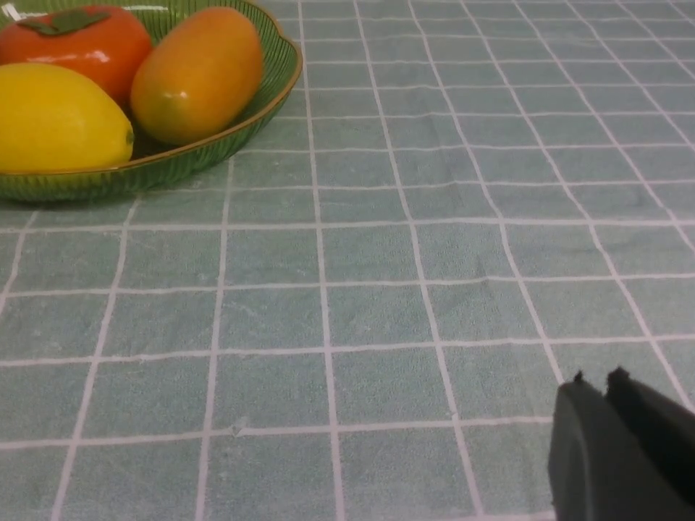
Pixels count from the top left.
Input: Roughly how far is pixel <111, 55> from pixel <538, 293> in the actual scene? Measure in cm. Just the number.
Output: 27.3
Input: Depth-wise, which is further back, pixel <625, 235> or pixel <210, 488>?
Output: pixel <625, 235>
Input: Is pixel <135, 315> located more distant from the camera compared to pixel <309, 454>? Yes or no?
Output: yes
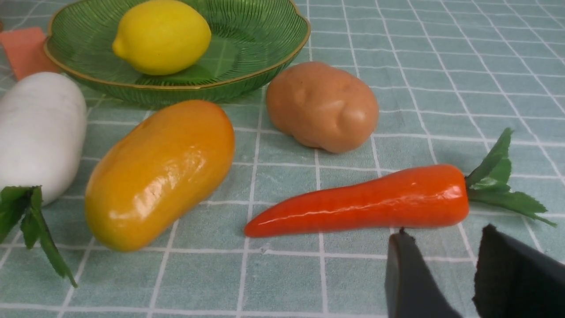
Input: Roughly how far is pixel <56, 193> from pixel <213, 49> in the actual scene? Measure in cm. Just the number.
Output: 24.3
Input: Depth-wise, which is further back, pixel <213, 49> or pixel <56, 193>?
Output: pixel <213, 49>
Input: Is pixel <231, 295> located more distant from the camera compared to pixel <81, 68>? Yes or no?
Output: no
